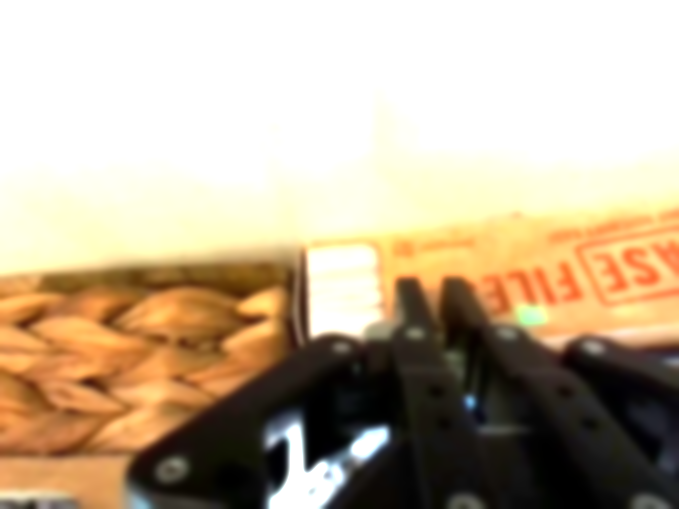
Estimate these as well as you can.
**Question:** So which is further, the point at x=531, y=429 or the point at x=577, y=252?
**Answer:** The point at x=577, y=252.

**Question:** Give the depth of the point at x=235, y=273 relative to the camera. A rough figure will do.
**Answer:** 21 centimeters.

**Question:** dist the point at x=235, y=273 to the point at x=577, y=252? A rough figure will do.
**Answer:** 13 centimeters.

